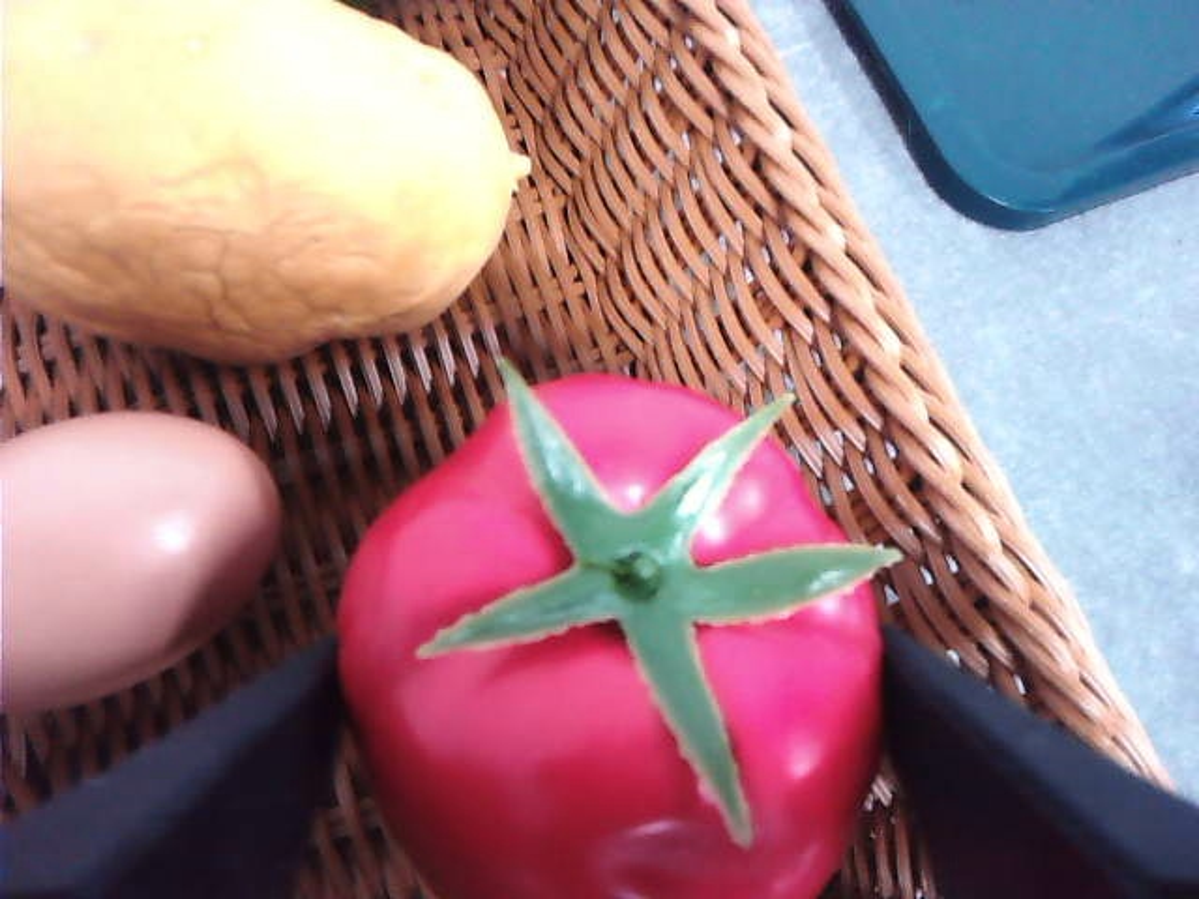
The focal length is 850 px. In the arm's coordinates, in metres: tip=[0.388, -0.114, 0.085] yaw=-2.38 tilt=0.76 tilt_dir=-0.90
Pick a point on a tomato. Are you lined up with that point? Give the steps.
Tomato: at (619, 750)
Spot straight below the gripper: (620, 654)
Offset right in the image: about -0.002 m
Offset up in the image: about -0.014 m
Image right, in the arm's axes = (cos(yaw), sin(yaw)) = (cos(-2.38), sin(-2.38)) = (-0.724, -0.690)
Image up, in the arm's axes = (-sin(yaw), cos(yaw)) = (0.690, -0.724)
Move = offset right * image right + offset up * image up = -0.002 * (-0.724, -0.690) + (-0.014) * (0.690, -0.724) = (-0.008, 0.012) m
Goal = tip + move = (0.388, -0.114) + (-0.008, 0.012) = (0.380, -0.102) m
Length of the move = sqrt((-0.008)^2 + 0.012^2) = 0.014 m
Lined up (within 0.02 m)? 0.014 < 0.02, so yes
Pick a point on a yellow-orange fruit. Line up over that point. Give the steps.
Yellow-orange fruit: at (225, 169)
Spot straight below the gripper: (620, 654)
Offset right in the image: about -0.061 m
Offset up in the image: about 0.071 m
Image right, in the arm's axes = (cos(yaw), sin(yaw)) = (cos(-2.38), sin(-2.38)) = (-0.724, -0.690)
Image up, in the arm's axes = (-sin(yaw), cos(yaw)) = (0.690, -0.724)
Move = offset right * image right + offset up * image up = -0.061 * (-0.724, -0.690) + 0.071 * (0.690, -0.724) = (0.093, -0.009) m
Goal = tip + move = (0.388, -0.114) + (0.093, -0.009) = (0.481, -0.123) m
Length of the move = sqrt(0.093^2 + (-0.009)^2) = 0.093 m
Lined up already (within 0.02 m)? 0.093 >= 0.02, so no
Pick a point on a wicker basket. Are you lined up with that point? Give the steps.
Wicker basket: at (862, 336)
Spot straight below the gripper: (620, 654)
Offset right in the image: about 0.040 m
Offset up in the image: about 0.050 m
Image right, in the arm's axes = (cos(yaw), sin(yaw)) = (cos(-2.38), sin(-2.38)) = (-0.724, -0.690)
Image up, in the arm's axes = (-sin(yaw), cos(yaw)) = (0.690, -0.724)
Move = offset right * image right + offset up * image up = 0.040 * (-0.724, -0.690) + 0.050 * (0.690, -0.724) = (0.006, -0.064) m
Goal = tip + move = (0.388, -0.114) + (0.006, -0.064) = (0.394, -0.178) m
Length of the move = sqrt(0.006^2 + (-0.064)^2) = 0.064 m
Lined up (within 0.02 m)? 0.064 >= 0.02, so no
